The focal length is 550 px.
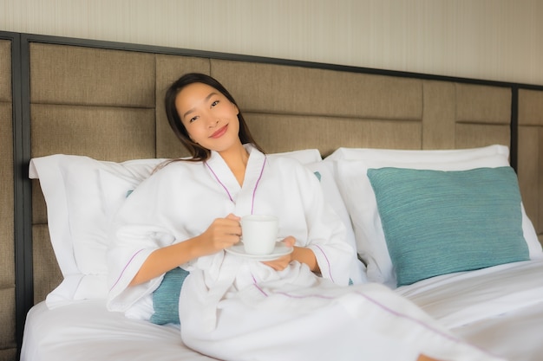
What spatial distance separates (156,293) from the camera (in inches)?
60.6

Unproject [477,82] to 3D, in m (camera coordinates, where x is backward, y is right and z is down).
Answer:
(-2.79, 1.04, -0.49)

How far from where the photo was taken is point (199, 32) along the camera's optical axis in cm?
215

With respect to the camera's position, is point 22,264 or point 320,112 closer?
point 22,264

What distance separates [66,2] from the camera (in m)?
1.90

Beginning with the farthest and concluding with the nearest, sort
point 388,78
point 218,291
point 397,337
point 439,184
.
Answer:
1. point 388,78
2. point 439,184
3. point 218,291
4. point 397,337

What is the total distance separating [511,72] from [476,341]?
7.48 ft

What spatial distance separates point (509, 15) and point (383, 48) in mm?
936

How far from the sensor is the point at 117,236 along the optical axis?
1515 mm

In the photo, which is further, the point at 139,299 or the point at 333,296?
the point at 139,299

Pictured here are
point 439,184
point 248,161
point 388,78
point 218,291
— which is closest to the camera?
point 218,291

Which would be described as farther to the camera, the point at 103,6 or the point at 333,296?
the point at 103,6

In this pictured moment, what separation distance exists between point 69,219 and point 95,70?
0.51 meters

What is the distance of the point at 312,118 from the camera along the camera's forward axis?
2.30 m

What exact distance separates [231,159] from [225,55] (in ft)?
1.73

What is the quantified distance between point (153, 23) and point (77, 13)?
0.27 metres

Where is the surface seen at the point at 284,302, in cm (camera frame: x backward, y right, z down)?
(-117, 3, 26)

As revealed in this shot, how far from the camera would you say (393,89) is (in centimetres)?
251

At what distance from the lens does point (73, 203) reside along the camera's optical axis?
171 cm

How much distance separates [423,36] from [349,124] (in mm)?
752

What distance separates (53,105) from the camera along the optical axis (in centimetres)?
180

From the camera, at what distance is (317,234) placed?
168cm

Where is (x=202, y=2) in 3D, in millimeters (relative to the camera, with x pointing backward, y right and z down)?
(-2150, -268, -695)
